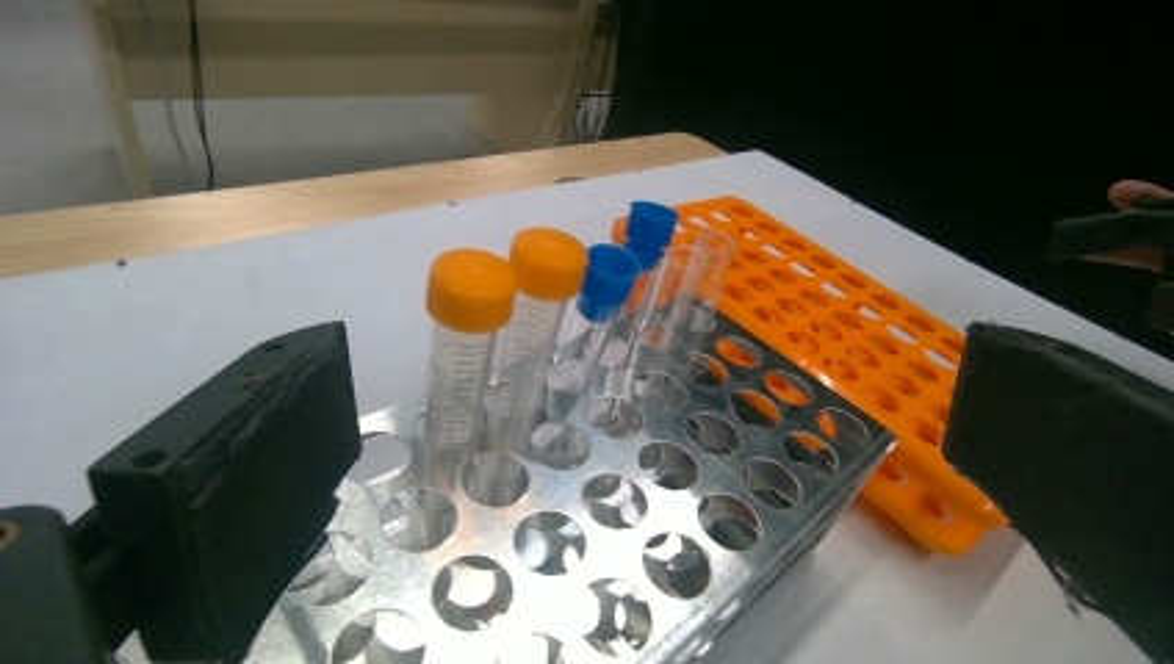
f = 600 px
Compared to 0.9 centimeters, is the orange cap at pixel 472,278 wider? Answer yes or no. yes
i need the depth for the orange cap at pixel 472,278 about 138 millimeters
